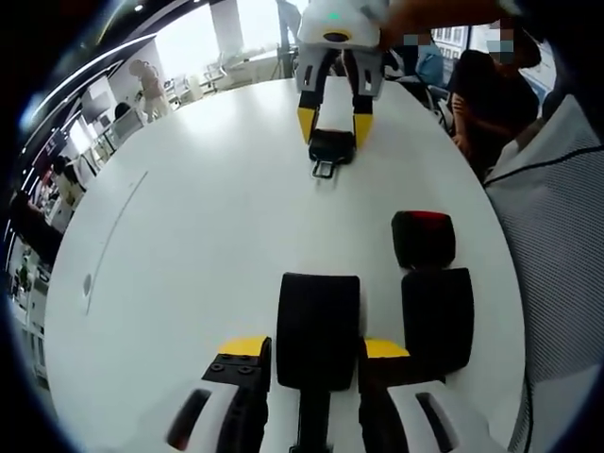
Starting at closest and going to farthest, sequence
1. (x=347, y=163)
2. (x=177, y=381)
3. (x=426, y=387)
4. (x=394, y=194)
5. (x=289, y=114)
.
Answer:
1. (x=426, y=387)
2. (x=177, y=381)
3. (x=394, y=194)
4. (x=347, y=163)
5. (x=289, y=114)

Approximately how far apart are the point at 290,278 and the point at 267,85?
599 millimetres

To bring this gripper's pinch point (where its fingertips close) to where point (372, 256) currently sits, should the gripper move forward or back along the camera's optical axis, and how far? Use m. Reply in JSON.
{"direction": "forward", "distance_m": 0.043}

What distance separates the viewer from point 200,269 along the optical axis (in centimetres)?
16.1

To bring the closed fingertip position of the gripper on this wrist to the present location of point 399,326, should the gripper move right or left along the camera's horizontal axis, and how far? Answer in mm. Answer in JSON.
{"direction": "right", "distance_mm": 61}

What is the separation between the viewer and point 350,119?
282 mm

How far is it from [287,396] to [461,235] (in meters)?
0.21

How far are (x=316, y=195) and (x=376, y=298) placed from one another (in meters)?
0.11

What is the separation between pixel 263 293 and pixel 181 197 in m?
0.17

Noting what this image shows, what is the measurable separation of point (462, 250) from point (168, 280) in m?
0.29

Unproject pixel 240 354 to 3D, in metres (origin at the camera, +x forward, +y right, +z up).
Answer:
(0.080, -0.034, -0.053)

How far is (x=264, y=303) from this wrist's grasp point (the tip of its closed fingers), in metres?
0.05

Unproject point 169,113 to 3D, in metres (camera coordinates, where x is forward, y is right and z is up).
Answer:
(0.485, -0.527, 0.474)

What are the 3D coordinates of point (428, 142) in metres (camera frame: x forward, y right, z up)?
(0.243, 0.180, 0.152)

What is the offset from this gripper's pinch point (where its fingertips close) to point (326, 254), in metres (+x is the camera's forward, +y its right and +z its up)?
(0.047, 0.008, 0.048)

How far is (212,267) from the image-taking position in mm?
161

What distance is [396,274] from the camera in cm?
14.9

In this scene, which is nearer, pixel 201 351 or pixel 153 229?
pixel 201 351

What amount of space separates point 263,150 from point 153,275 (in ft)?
0.67

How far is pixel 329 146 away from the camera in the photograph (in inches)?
8.11

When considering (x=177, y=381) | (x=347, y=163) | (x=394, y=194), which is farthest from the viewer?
(x=347, y=163)

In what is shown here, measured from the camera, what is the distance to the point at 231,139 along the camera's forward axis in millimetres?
273

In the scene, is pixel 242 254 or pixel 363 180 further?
pixel 363 180

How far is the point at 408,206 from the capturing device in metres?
0.18

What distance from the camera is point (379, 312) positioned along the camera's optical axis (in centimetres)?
13.5

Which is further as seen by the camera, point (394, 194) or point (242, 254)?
point (394, 194)

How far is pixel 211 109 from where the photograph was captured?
39.2cm
